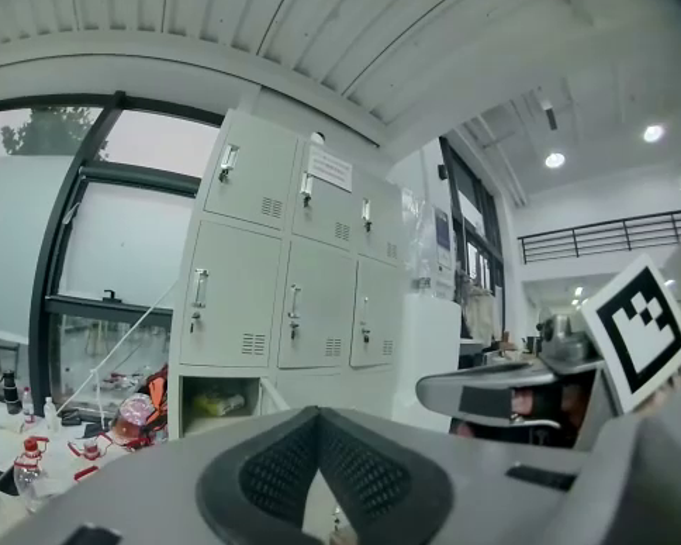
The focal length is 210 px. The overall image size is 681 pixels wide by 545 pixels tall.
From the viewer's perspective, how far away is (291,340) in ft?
2.14

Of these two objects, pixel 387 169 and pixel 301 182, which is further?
pixel 387 169

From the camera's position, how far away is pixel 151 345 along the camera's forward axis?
94.7 cm

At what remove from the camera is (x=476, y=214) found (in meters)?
4.25

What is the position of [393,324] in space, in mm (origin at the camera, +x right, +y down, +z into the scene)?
(243, 233, 944)

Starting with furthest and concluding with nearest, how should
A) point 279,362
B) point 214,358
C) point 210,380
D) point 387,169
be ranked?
point 387,169 > point 210,380 > point 279,362 > point 214,358

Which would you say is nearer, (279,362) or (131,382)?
(279,362)

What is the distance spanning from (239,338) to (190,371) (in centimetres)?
16.9

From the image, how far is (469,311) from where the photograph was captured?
239.2 centimetres

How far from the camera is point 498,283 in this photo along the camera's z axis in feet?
14.80

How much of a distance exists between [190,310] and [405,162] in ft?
7.66

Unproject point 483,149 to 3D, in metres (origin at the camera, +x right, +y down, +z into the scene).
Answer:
(3.311, -2.886, 4.285)

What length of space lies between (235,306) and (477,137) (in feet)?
18.75

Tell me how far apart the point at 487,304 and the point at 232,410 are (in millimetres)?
3035

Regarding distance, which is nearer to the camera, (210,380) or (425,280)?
(210,380)

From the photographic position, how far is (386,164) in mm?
1912

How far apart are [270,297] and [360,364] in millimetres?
447

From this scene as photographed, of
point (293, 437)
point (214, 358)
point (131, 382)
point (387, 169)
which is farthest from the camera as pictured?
point (387, 169)

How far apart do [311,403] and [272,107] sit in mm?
1813

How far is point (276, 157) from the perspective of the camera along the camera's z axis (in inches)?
28.93

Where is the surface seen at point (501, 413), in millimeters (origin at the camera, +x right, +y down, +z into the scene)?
(104, 83, 101)

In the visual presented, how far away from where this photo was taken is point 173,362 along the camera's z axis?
0.44 meters

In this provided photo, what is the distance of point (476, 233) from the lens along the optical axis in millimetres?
3691
